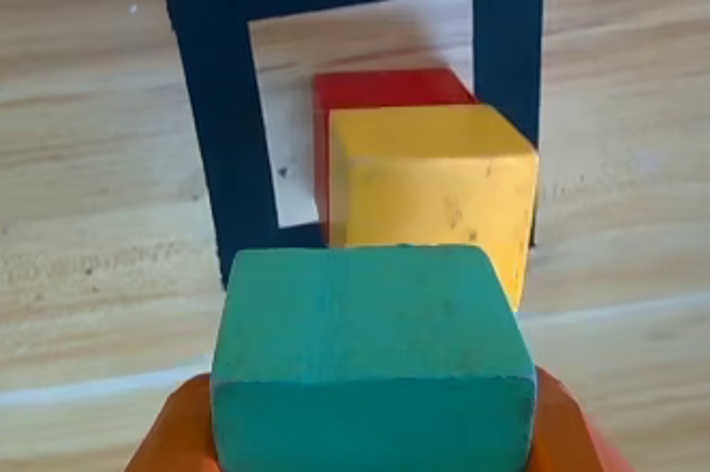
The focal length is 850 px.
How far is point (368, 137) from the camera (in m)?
0.18
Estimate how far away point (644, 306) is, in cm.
29.3
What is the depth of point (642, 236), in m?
0.28
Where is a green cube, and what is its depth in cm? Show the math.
Location: (371, 426)
Edges: (214, 429), (532, 420)
Size in the image = sqrt((532 - 214)**2 + (429 - 420)**2) = 318 px
Real size ~ 4.2 cm
Distance from the camera = focal length * real size / size in the image = 850 * 4.2 / 318 = 11.2 cm
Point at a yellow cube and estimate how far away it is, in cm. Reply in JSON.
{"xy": [435, 193], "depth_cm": 17.7}
